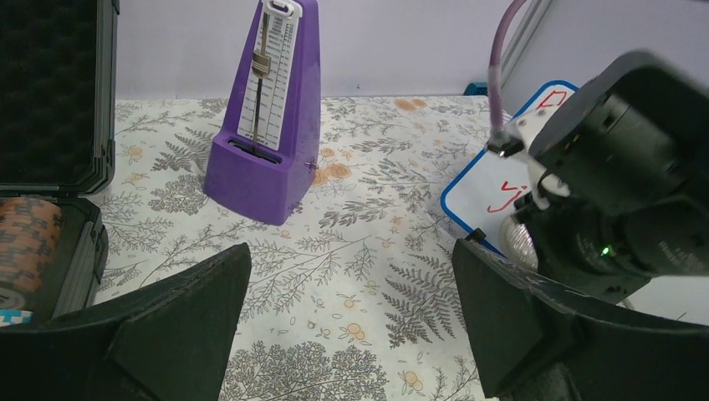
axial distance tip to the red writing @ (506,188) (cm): 20
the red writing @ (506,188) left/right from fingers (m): right 0.17
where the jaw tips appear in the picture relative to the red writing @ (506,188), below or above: below
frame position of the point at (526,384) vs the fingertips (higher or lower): lower
